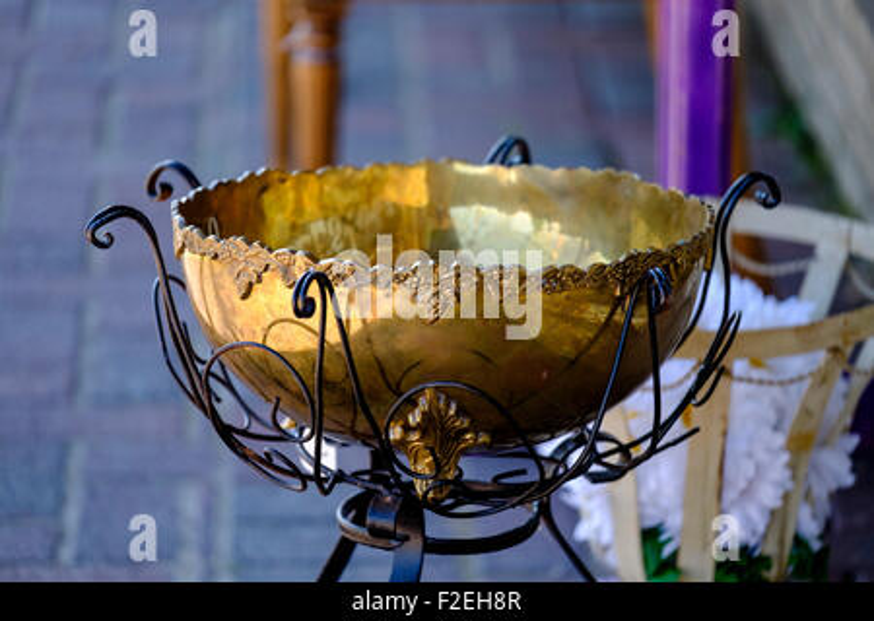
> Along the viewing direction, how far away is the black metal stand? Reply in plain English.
About 1.2m.
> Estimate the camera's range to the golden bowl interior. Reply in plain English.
Estimated at 1.4m.
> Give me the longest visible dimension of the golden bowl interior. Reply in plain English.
Somewhere around 0.4m.
